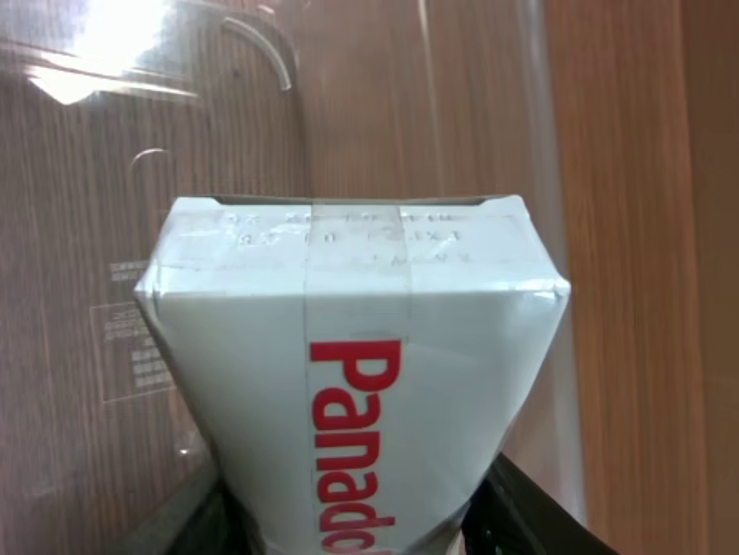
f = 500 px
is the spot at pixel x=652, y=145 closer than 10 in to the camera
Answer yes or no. no
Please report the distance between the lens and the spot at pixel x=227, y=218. 3 in
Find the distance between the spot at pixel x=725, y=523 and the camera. 15 in
